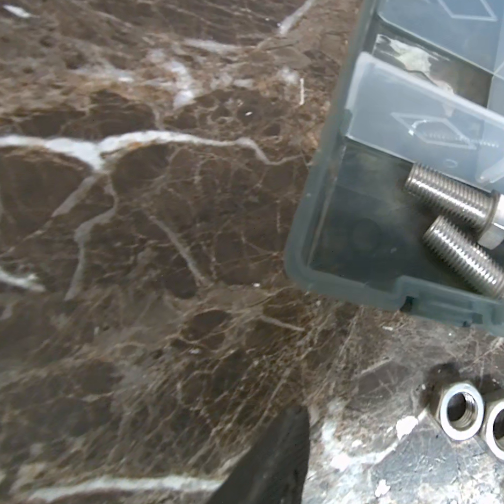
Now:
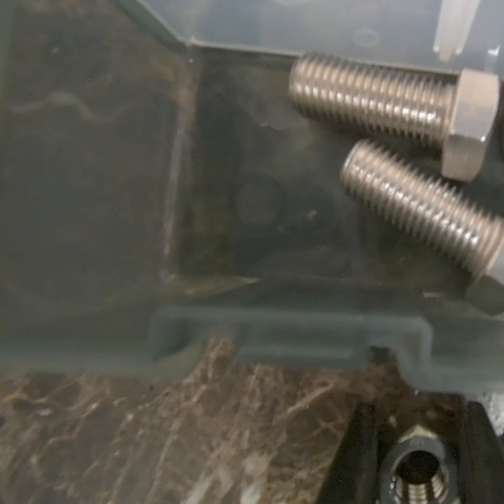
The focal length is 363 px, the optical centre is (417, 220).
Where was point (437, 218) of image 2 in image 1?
[476, 266]
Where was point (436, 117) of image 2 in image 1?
[482, 213]
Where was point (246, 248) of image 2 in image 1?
[353, 263]
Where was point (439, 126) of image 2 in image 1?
[483, 218]
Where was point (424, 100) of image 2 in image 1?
[478, 203]
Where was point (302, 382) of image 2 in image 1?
[372, 355]
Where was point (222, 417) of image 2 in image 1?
[317, 371]
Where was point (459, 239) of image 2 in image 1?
[485, 279]
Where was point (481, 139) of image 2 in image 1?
out of view
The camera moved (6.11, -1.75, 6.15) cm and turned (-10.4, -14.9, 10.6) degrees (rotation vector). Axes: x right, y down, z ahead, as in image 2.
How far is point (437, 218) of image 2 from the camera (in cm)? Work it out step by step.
Match in image 1: (476, 266)
Lens distortion: small
With the camera's turn undone = (476, 266) rotated by (10.4, 14.9, -10.6) degrees = (581, 179)
Shift in x = 581 − 437 = 144 px
Pixels from centre = 581 − 417 = 164 px
Depth = (focal length × move right − pixels from centre × move ahead) / shift = (363 × 6.11 − 164 × 6.15) / 144 = (2217.93 − 1008.6) / 144 = 1209.33 / 144 = 8.4 cm
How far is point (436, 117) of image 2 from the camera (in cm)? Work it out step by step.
Match in image 1: (482, 213)
Lens distortion: small, but non-square pixels can throw off triangulation
Depth ≈ 8.3 cm
